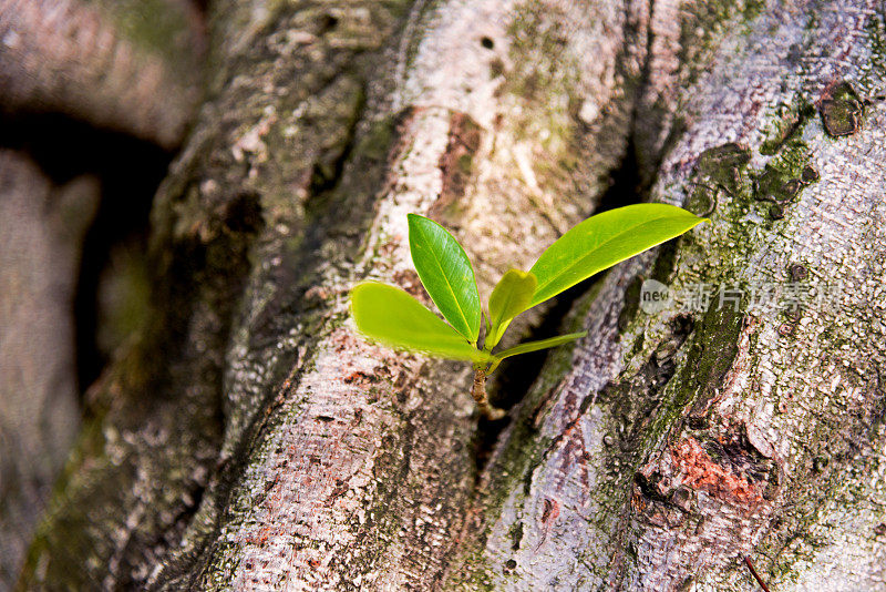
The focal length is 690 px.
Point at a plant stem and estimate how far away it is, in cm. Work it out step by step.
Pixel: (482, 396)
Opposite edges: (474, 366), (493, 420)
Span in the image = √((493 - 474)² + (420 - 366)²) = 57 px
True span ≈ 2.1 cm
Depth = focal length × true span / span in the image = 690 × 2.1 / 57 = 25.4 cm
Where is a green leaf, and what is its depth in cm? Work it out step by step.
Pixel: (606, 244)
Opposite edges: (537, 277), (681, 208)
Span in the image = √((681 - 537)² + (277 - 208)²) = 160 px
True span ≈ 5.0 cm
Depth = focal length × true span / span in the image = 690 × 5.0 / 160 = 21.6 cm
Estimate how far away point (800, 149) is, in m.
0.26
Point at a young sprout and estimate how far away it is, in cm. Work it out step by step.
Pixel: (507, 294)
Opposite edges: (368, 337), (697, 217)
Span in the image = √((697 - 368)² + (337 - 217)²) = 350 px
True span ≈ 11.0 cm
Depth = focal length × true span / span in the image = 690 × 11.0 / 350 = 21.7 cm
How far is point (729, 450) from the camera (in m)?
0.23
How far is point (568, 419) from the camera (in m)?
0.26
